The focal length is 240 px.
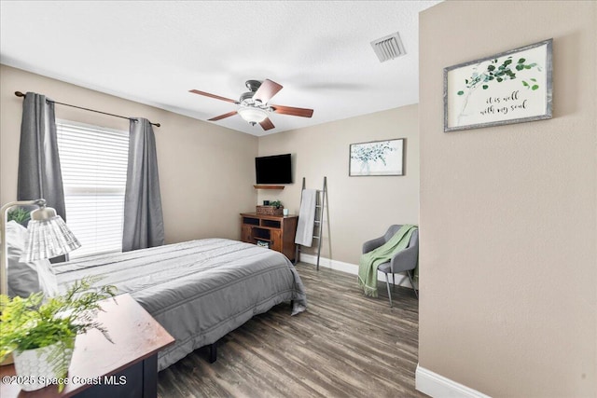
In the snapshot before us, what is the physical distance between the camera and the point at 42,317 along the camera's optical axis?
73cm

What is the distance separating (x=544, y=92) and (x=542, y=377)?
1437 mm

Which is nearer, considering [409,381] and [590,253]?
[590,253]

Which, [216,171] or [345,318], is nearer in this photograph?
[345,318]

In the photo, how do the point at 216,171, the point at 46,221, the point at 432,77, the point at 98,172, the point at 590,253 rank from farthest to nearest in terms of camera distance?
the point at 216,171, the point at 98,172, the point at 432,77, the point at 590,253, the point at 46,221

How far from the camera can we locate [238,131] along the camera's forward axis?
15.0 ft

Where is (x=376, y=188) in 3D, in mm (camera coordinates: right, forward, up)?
(1165, 3541, 153)

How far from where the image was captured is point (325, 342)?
205 centimetres

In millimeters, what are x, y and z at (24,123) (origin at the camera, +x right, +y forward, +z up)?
(-2669, 2309, 737)

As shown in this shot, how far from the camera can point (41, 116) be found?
239 cm

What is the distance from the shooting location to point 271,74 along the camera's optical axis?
2410mm

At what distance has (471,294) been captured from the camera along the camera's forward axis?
1.38m

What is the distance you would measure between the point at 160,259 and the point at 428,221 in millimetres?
2423

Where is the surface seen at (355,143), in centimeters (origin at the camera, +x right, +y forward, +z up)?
(90, 373, 88)

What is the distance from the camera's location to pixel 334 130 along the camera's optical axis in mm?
3959

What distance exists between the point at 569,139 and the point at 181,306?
7.99ft

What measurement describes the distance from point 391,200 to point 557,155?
2.26m

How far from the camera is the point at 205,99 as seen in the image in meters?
3.06

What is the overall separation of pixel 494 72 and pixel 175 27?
2.11 m

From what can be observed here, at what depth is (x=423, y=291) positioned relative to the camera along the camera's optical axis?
1545 millimetres

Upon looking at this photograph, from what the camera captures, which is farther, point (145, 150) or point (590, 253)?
point (145, 150)

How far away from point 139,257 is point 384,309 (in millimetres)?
2671

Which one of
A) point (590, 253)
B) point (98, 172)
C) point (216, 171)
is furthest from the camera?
point (216, 171)
